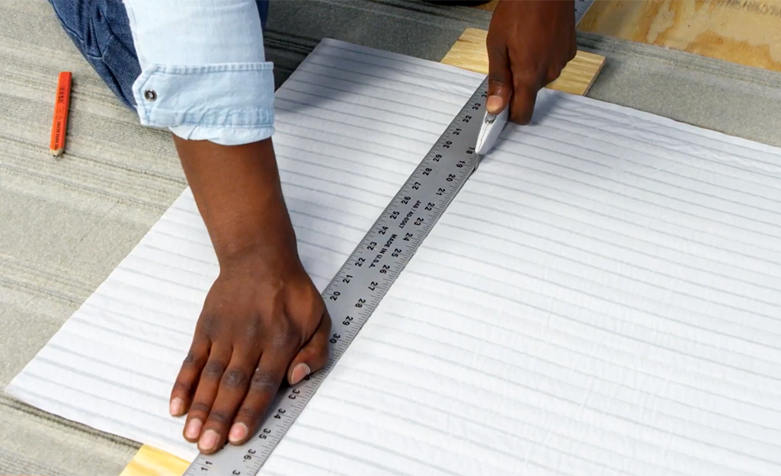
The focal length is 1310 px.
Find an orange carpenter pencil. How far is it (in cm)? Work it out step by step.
Position in the image: (60, 114)
Edge pixels: (56, 156), (65, 71)
Apparent size = √((65 - 56)² + (156 - 71)²) = 85 px
Real size ≈ 10.1 cm
Depth = focal length · real size / apparent size = 1310 · 10.1 / 85 = 155.7 cm
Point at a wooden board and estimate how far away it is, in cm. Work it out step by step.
Position in the image: (463, 59)
Edge pixels: (135, 473), (580, 52)
Apparent size = √((580 - 135)² + (473 - 52)²) = 613 px
Real size ≈ 74.8 cm
Depth = focal length · real size / apparent size = 1310 · 74.8 / 613 = 159.8 cm
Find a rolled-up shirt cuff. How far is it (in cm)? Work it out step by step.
Position in the image: (209, 100)
Edge pixels: (134, 96), (273, 105)
Apparent size = √((273 - 134)² + (105 - 96)²) = 139 px
Real size ≈ 13.1 cm
Depth = focal length · real size / apparent size = 1310 · 13.1 / 139 = 123.5 cm
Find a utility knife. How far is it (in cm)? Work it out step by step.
Position in the image: (491, 130)
Edge pixels: (478, 154), (507, 104)
Apparent size = √((507 - 478)² + (154 - 104)²) = 58 px
Real size ≈ 6.4 cm
Depth = focal length · real size / apparent size = 1310 · 6.4 / 58 = 144.6 cm
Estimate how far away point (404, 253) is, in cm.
136.9
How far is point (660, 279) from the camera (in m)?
1.347
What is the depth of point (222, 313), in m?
1.262
